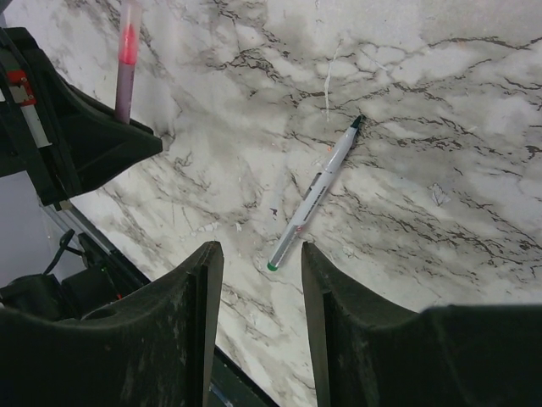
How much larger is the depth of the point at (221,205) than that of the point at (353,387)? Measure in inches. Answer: 9 inches
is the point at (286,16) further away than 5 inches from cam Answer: yep
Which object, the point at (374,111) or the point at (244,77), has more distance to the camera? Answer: the point at (244,77)
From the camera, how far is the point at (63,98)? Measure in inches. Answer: 8 inches
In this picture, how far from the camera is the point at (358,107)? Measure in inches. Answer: 7 inches
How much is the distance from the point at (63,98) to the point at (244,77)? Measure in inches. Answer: 4 inches
